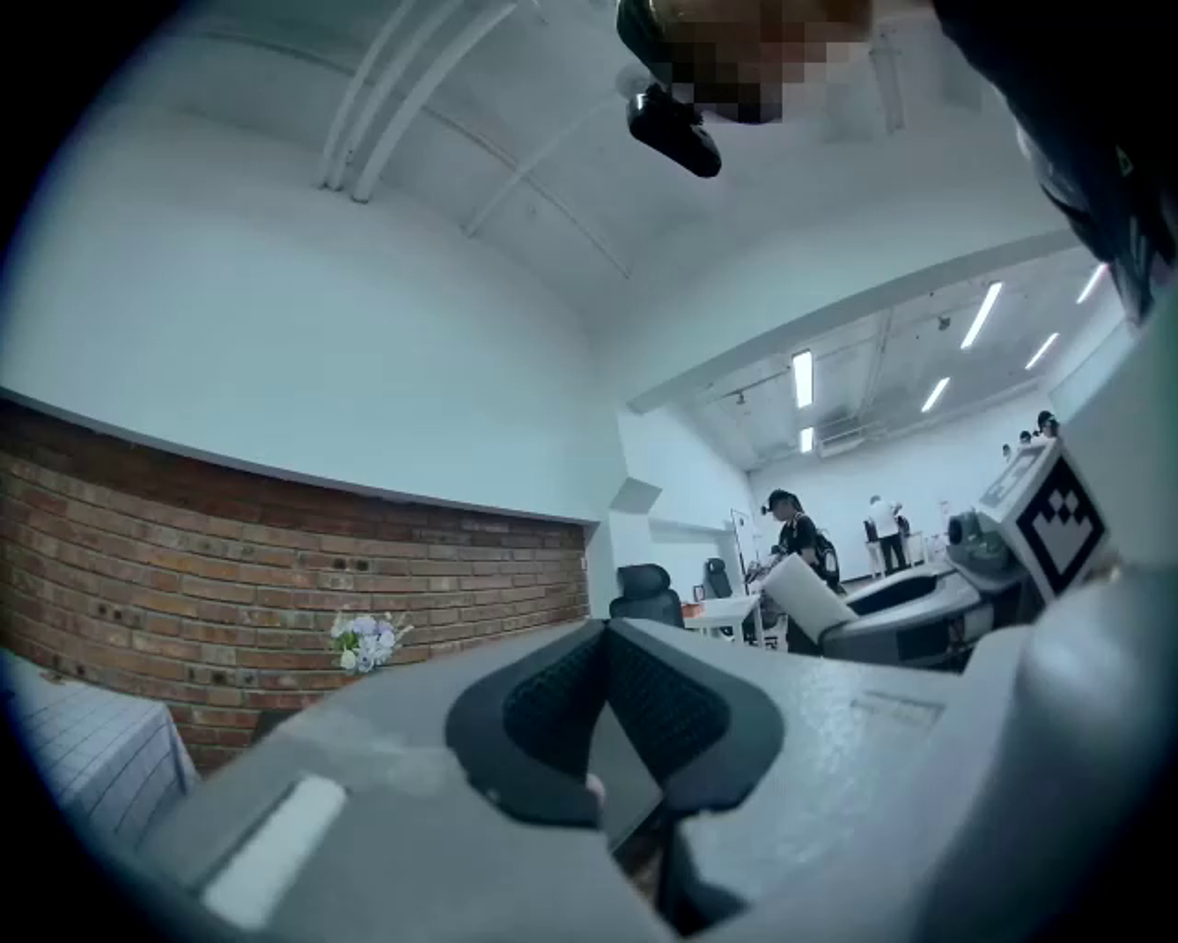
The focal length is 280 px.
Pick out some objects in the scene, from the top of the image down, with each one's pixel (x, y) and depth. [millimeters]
ceiling light: [803, 363]; 2229 mm
black office chair: [646, 592]; 1280 mm
white table: [716, 614]; 1662 mm
flower bouquet: [367, 641]; 498 mm

